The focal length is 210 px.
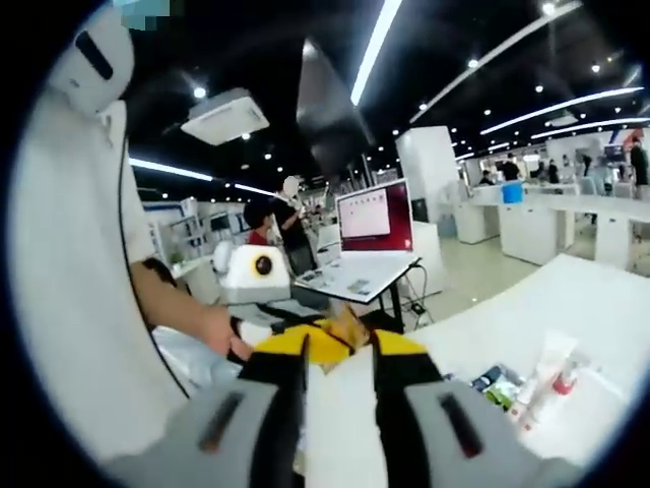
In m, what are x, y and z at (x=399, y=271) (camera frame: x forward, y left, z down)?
(0.612, -0.184, 0.099)

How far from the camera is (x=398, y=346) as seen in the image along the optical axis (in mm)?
93

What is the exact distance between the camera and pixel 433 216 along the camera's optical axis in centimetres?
443.6

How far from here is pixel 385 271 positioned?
0.645 m

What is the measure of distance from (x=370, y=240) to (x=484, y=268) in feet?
8.437

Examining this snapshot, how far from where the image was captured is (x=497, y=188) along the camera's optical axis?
8.857 feet

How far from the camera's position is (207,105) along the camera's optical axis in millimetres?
1777

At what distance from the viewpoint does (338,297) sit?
0.602 metres

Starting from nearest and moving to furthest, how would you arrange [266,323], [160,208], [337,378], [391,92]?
[266,323]
[337,378]
[391,92]
[160,208]

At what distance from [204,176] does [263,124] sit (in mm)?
2604

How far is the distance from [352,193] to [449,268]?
2602 mm

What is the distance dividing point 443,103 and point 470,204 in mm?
2211

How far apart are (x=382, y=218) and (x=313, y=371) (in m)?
0.544

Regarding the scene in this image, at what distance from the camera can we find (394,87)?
2.889 metres

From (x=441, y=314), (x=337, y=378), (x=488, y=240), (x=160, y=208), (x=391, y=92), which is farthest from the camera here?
(x=160, y=208)

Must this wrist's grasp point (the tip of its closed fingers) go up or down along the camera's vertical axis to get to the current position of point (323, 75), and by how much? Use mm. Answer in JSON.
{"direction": "up", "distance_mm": 525}

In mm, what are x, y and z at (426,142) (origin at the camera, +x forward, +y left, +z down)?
(4275, -2036, -2220)

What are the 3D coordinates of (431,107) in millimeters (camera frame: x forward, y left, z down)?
(3582, -1978, -2796)

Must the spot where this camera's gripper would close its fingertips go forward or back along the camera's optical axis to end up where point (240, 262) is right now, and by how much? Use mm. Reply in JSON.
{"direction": "forward", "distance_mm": 71}

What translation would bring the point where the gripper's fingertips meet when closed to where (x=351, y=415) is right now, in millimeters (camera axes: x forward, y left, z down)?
(211, -18, 323)

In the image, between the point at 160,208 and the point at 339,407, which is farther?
the point at 160,208

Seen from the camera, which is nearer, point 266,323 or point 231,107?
point 266,323

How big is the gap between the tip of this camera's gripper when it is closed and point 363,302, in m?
0.419

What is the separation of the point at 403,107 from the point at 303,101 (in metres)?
3.907

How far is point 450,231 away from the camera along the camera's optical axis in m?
4.214

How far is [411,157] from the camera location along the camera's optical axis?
4.559 meters

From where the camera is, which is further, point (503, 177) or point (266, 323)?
point (503, 177)
